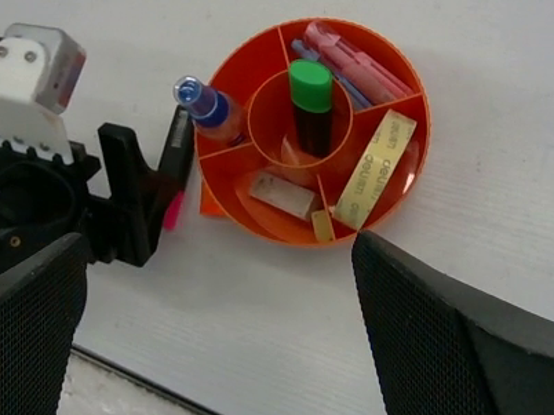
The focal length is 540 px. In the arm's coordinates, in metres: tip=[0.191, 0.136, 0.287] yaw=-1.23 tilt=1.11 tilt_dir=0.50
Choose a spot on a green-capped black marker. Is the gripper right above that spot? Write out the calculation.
Green-capped black marker: pixel (310, 77)
Spot straight below the gripper: (340, 263)
Error right in the picture ≈ 0.003 m
Error up in the picture ≈ 0.099 m
Picture right, in the arm's axes = (cos(yaw), sin(yaw)) = (cos(-1.23), sin(-1.23)) = (0.334, -0.942)
Picture up, in the arm's axes = (-sin(yaw), cos(yaw)) = (0.942, 0.334)
Move = error right * picture right + error up * picture up = 0.003 * (0.334, -0.942) + 0.099 * (0.942, 0.334) = (0.094, 0.030) m
Goal = tip + move = (0.191, 0.136) + (0.094, 0.030) = (0.285, 0.166) m
Length of the move = sqrt(0.094^2 + 0.030^2) = 0.099 m
Lined up (within 0.02 m)? 0.099 >= 0.02, so no
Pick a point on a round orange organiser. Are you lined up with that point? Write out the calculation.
Round orange organiser: pixel (251, 75)
Spot straight below the gripper: (340, 263)
Error right in the picture ≈ -0.047 m
Error up in the picture ≈ 0.127 m
Picture right, in the arm's axes = (cos(yaw), sin(yaw)) = (cos(-1.23), sin(-1.23)) = (0.334, -0.942)
Picture up, in the arm's axes = (-sin(yaw), cos(yaw)) = (0.942, 0.334)
Move = error right * picture right + error up * picture up = -0.047 * (0.334, -0.942) + 0.127 * (0.942, 0.334) = (0.104, 0.087) m
Goal = tip + move = (0.191, 0.136) + (0.104, 0.087) = (0.295, 0.223) m
Length of the move = sqrt(0.104^2 + 0.087^2) = 0.136 m
Lined up (within 0.02 m)? 0.136 >= 0.02, so no
